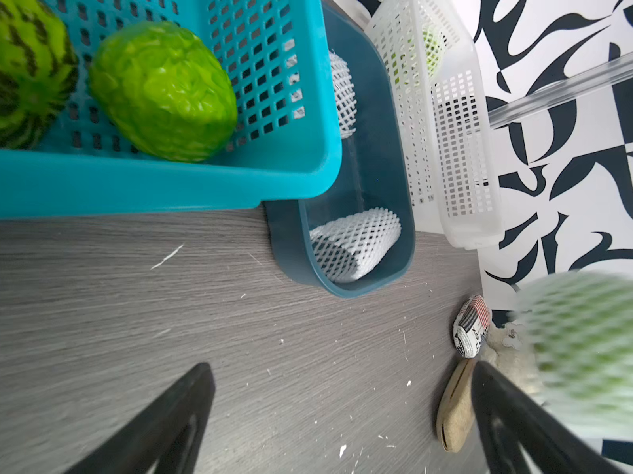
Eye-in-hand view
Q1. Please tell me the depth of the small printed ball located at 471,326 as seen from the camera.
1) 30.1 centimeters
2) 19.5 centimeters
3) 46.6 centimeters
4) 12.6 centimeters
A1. 3)

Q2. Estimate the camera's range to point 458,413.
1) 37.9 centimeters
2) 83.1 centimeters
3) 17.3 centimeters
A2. 1)

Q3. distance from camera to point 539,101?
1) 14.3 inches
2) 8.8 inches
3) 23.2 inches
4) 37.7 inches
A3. 3)

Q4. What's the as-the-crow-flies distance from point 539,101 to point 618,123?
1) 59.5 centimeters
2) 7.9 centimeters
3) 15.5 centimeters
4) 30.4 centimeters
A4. 3)

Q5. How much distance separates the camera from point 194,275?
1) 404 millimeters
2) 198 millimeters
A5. 2)

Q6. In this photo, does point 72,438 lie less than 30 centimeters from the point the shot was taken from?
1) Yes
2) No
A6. 1)

